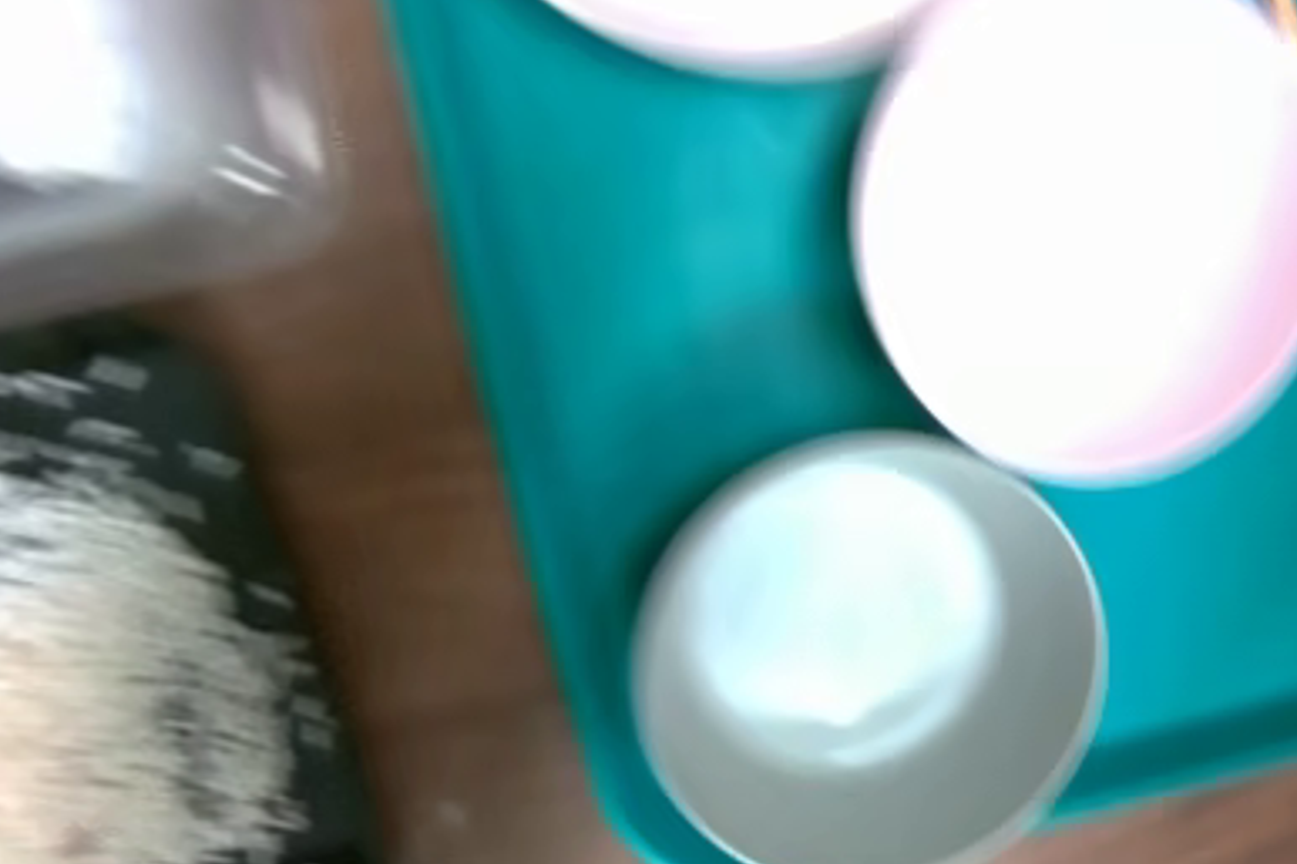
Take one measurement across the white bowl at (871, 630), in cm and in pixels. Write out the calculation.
Physical span ≈ 12.4 cm
Edge pixels: (636, 662), (1103, 662)
Apparent span = 1103 - 636 = 467 px
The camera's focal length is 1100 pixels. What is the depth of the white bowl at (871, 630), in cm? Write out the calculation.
Depth = focal length × physical span / apparent span = 1100 × 12.4 / 467 = 29.2 cm
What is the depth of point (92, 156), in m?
0.243
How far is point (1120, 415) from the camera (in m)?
0.282
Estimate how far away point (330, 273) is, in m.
0.279
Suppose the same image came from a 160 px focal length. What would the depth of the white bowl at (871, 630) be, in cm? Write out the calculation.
Depth = focal length × physical span / apparent span = 160 × 12.4 / 467 = 4.2 cm
